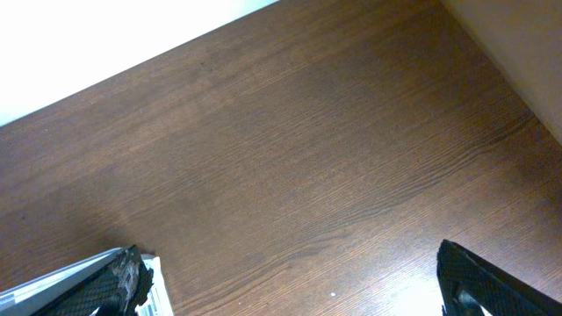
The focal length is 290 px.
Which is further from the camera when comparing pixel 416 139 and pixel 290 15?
pixel 290 15

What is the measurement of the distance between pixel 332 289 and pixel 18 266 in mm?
458

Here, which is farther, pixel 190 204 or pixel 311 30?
pixel 311 30

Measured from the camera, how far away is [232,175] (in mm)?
448

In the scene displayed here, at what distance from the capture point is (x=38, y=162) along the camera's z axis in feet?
1.496

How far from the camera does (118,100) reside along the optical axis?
0.485 metres

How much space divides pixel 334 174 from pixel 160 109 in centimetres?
30.8

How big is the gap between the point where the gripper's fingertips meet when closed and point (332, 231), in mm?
346

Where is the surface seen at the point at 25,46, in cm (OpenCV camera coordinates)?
(-35.1, -15.2, 39.1)

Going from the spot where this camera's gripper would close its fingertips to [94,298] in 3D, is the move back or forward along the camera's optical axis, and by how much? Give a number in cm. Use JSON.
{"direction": "back", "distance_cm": 2.6}

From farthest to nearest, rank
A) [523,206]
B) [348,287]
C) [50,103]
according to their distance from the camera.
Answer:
[50,103], [523,206], [348,287]

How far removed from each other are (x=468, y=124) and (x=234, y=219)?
16.13 inches

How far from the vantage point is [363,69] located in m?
0.495

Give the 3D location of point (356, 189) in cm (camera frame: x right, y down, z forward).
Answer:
(12.1, 5.0, 43.9)

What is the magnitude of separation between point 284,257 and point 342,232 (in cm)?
9.3

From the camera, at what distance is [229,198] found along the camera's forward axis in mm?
439

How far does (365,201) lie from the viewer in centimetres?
43.4

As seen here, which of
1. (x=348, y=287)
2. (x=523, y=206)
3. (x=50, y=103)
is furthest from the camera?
(x=50, y=103)

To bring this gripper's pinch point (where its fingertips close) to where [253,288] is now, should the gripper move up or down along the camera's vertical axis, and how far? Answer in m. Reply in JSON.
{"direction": "down", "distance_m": 0.153}

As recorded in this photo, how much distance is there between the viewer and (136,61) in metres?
0.499

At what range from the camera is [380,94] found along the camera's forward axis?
1.580 feet

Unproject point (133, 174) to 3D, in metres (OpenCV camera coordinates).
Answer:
(-0.229, 0.028, 0.450)

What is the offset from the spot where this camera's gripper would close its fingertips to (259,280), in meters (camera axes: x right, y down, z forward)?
(-0.027, 0.142, 0.313)

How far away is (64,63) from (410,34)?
58.1 cm

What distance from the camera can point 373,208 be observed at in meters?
0.431

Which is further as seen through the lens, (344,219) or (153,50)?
(153,50)

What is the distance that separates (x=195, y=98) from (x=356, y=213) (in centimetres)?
32.4
